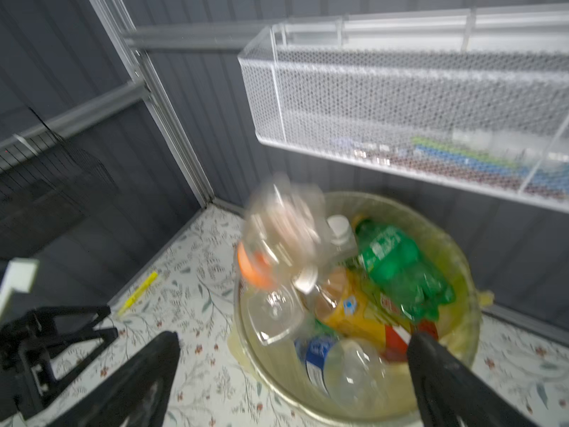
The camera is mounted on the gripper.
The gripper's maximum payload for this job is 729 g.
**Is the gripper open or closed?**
It's open

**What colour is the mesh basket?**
White

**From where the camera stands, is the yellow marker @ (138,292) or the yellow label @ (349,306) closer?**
The yellow label.

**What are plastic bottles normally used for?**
They are normally used to hold drinks or other liquids.

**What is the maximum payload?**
The maximum payload is 729 g.

